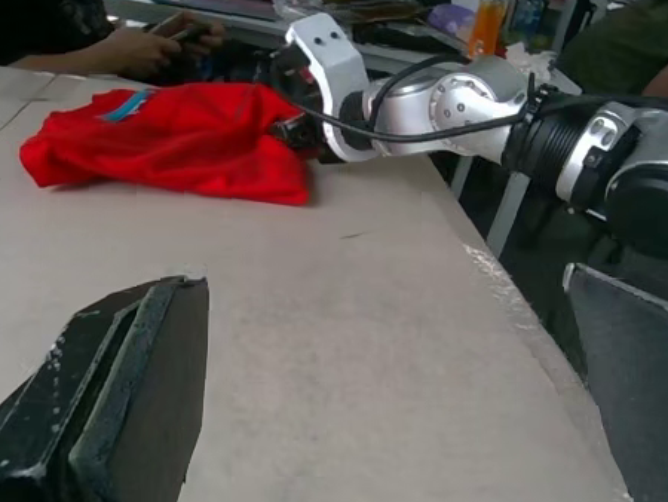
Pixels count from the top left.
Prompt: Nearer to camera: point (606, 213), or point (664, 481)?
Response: point (664, 481)

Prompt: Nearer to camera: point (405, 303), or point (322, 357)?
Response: point (322, 357)

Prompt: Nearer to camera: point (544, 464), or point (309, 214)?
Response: point (544, 464)

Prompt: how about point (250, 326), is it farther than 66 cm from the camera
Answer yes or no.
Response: no

